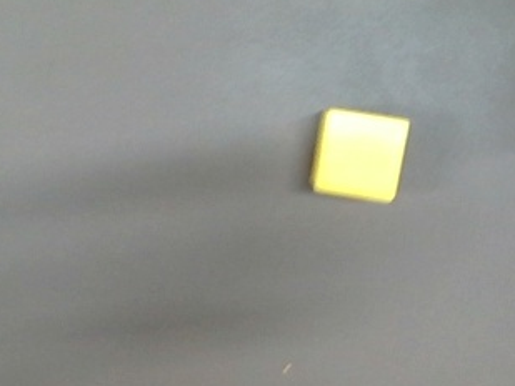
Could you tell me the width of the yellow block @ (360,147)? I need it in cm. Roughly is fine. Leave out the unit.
5
